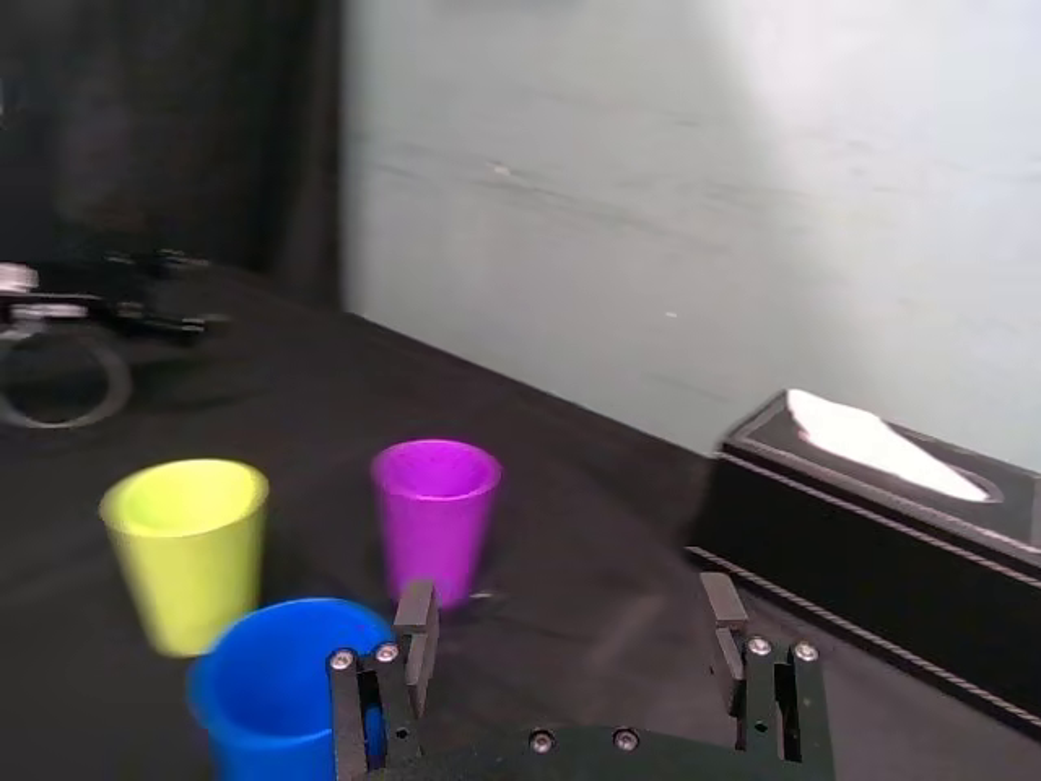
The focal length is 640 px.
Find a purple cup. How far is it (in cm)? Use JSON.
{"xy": [435, 516], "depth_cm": 33.0}
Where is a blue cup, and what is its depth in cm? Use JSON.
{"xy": [277, 682], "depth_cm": 25.2}
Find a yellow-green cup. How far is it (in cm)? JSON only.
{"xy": [182, 545], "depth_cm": 27.7}
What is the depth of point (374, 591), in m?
0.375
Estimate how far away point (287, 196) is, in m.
1.029
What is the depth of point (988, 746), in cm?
32.4
